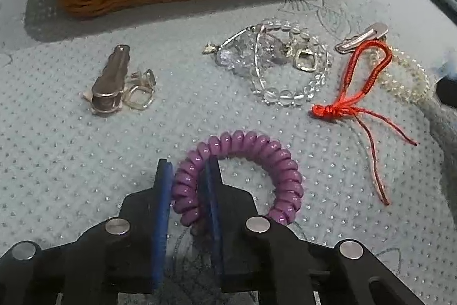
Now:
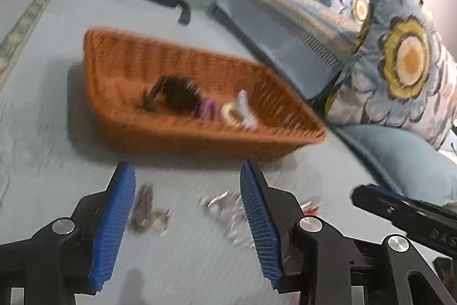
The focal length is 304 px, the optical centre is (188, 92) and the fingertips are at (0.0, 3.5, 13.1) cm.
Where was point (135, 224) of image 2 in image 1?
[99, 102]
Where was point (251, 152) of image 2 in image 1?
out of view
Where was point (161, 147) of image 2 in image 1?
out of view
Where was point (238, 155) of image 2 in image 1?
out of view
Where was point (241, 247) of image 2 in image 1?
[279, 105]
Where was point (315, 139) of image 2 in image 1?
out of view
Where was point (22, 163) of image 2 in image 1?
out of view
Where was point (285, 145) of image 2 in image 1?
out of view
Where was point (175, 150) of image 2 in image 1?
out of view
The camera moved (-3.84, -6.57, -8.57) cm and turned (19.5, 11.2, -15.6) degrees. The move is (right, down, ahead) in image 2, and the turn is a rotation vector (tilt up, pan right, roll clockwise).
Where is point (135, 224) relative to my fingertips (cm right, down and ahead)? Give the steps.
Same point in image 1: (99, 102)
Lens distortion: noticeable, but triangulation still works here
Without the rotation = (99, 102) rotated by (-19.5, -11.2, 15.6) degrees = (7, 178)
Disparity in x = 7 - 135 = -128 px
Pixels from centre = 7 - 188 = -181 px
Depth = (focal length × move right - pixels from centre × move ahead) / disparity = (304 × (-3.84) - (-181) × (-8.57)) / (-128) = (-1167.36 - 1551.17) / (-128) = -2718.53 / (-128) = 21.2 cm
Right of the camera ≈ -4.0 cm
Down from the camera ≈ 10.0 cm
From the fingertips = (right, down, depth) - fingertips = (-4.0, 10.0, 21.2) - (0.0, 3.5, 13.1) = (-4.0, 6.5, 8.1) cm
Would the fingertips close on that exact spot? no
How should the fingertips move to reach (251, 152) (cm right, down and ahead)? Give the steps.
Same point in image 1: out of view, so can't triangulate
Estimated depth ≈ 33.8 cm
Right of the camera ≈ 7.2 cm
Down from the camera ≈ 6.9 cm
From the fingertips = (right, down, depth) - fingertips = (7.2, 6.9, 33.8) - (0.0, 3.5, 13.1) = (7.2, 3.4, 20.7) cm
Would the fingertips close on that exact spot? no
